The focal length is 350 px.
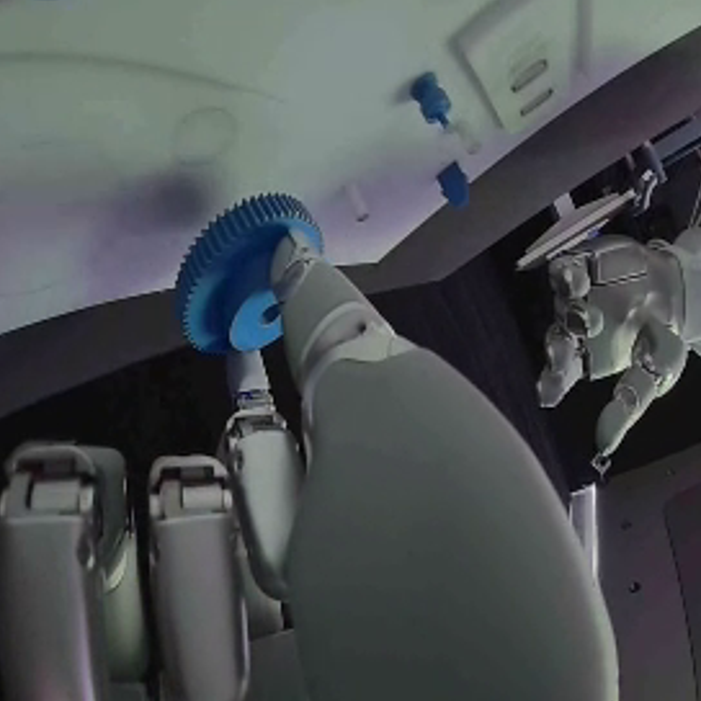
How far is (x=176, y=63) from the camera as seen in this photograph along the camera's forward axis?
0.259 feet

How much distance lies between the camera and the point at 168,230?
139mm

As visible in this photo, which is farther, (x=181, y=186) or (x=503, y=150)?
(x=503, y=150)

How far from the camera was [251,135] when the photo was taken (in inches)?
4.84

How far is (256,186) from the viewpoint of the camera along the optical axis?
0.152m

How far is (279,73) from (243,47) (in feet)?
0.060

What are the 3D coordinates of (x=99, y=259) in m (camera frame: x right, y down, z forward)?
(-0.103, -0.034, 0.121)

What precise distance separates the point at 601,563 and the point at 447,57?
2625mm

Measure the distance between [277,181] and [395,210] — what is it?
134 mm

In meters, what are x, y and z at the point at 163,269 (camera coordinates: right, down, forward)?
(-0.093, -0.036, 0.160)

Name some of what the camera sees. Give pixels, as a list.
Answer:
- gear [251, 269]

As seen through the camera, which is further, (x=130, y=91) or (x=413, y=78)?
(x=413, y=78)

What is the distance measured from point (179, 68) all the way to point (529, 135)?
0.268 meters

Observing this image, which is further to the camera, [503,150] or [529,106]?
[503,150]

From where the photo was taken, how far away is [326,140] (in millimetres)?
151

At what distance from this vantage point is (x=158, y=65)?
0.076m

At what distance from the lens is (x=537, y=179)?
384 mm

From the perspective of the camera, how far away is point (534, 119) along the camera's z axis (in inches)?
8.38
